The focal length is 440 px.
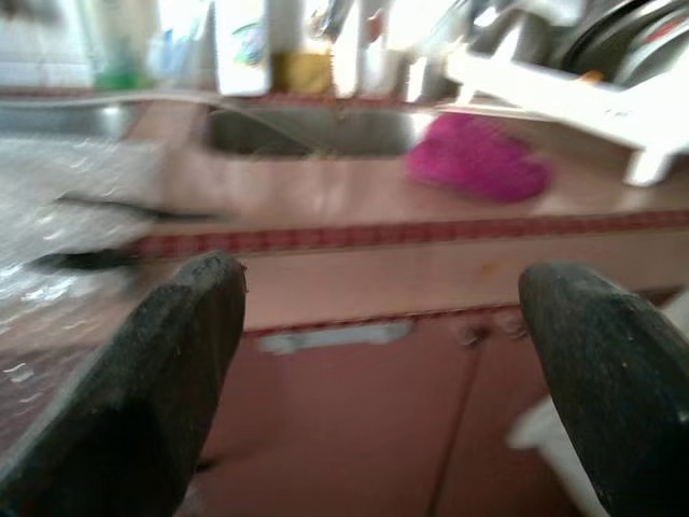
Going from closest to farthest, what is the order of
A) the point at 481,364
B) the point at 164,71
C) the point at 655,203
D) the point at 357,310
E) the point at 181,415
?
the point at 181,415
the point at 357,310
the point at 655,203
the point at 481,364
the point at 164,71

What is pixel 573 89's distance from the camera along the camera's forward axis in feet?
1.538

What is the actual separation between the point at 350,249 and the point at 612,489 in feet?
0.773

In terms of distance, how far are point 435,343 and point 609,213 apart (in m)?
0.192

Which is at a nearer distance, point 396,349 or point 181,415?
point 181,415

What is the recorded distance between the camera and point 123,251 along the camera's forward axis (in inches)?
10.22

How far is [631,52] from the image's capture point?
51.5cm

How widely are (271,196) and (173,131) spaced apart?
0.233 meters

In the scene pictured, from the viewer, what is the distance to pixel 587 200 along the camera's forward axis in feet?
1.212

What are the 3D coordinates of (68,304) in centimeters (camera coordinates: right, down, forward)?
(-16.3, 3.0, 25.1)

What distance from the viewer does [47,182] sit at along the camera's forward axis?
0.931 ft

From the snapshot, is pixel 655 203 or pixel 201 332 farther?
pixel 655 203

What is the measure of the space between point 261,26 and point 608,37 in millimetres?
486

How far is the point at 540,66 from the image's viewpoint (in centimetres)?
62.9

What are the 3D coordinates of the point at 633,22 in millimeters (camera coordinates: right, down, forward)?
(347, -277, 506)

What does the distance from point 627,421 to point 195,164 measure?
1.263 ft

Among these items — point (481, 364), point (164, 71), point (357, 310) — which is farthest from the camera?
point (164, 71)

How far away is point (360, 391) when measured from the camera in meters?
0.438

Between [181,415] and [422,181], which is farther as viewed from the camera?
[422,181]

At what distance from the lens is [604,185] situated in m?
0.407

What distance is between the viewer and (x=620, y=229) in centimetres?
34.5

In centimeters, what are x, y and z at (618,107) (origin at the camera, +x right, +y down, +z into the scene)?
(27.1, -14.4, 41.7)

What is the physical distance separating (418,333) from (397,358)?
1.36 inches
